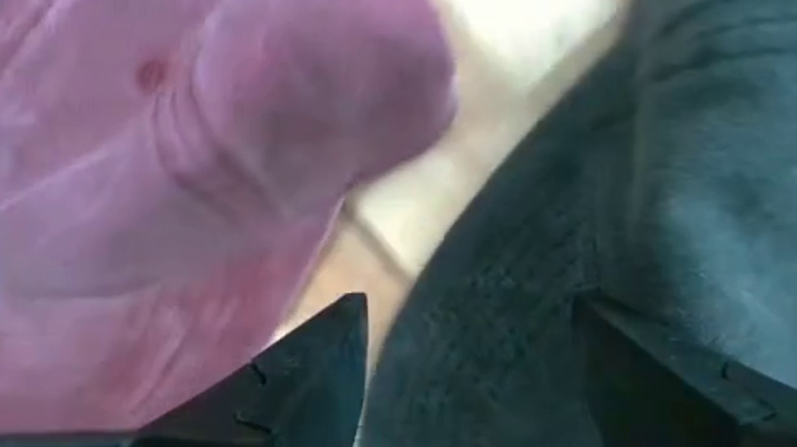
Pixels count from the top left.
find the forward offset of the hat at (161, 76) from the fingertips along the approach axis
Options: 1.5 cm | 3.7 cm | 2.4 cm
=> 3.7 cm
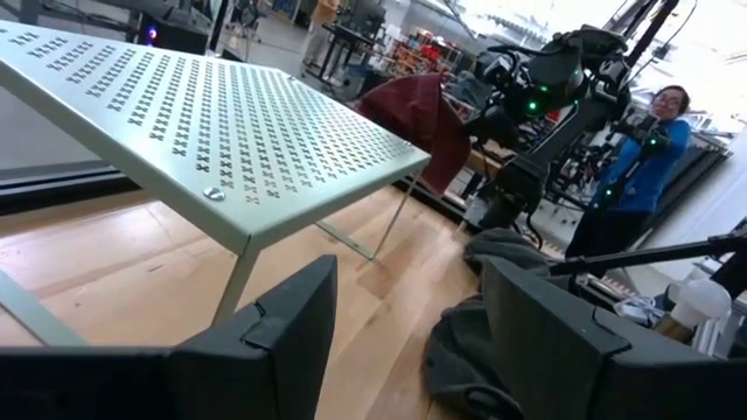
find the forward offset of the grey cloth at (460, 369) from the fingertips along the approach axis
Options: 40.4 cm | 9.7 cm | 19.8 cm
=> 19.8 cm
